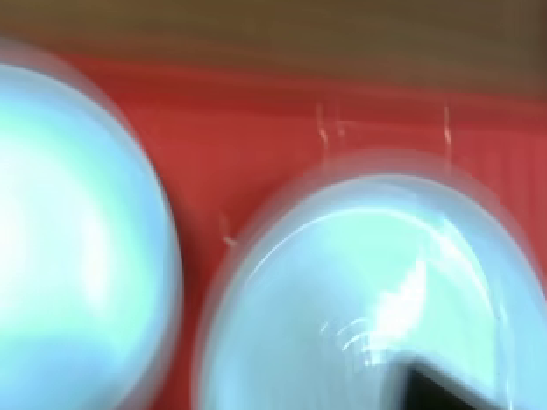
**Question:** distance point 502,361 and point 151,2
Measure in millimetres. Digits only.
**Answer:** 251

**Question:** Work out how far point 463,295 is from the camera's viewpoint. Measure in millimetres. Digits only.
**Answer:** 311

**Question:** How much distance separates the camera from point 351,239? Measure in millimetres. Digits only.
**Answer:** 280

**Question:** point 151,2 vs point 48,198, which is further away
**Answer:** point 151,2

